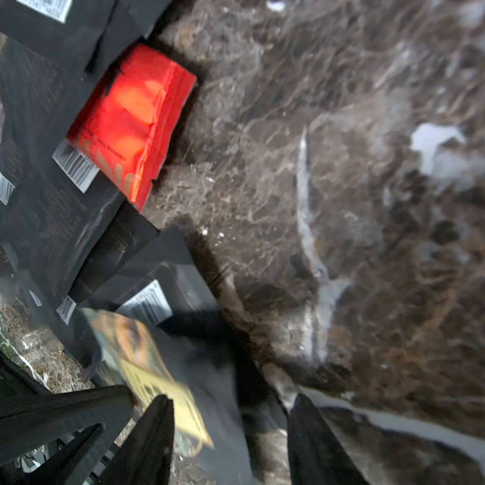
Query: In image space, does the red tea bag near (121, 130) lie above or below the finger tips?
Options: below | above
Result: above
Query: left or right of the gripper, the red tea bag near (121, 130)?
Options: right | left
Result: left
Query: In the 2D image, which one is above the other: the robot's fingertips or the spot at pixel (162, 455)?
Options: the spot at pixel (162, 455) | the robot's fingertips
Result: the robot's fingertips
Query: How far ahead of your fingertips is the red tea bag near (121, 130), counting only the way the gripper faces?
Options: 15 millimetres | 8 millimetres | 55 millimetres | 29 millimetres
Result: 55 millimetres
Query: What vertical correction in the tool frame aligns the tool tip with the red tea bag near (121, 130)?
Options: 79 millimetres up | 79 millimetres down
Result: 79 millimetres up
